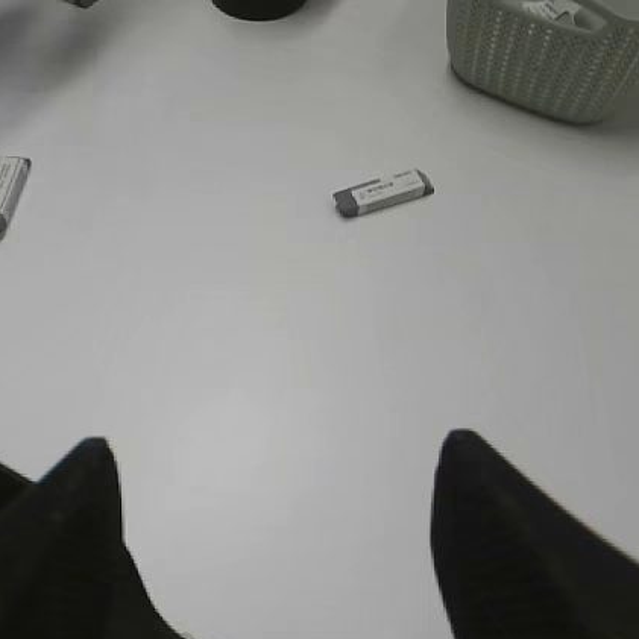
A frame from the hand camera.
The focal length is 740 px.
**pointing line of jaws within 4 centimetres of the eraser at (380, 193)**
no

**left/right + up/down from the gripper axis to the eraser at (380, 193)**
right by 6.5 centimetres; down by 3.3 centimetres

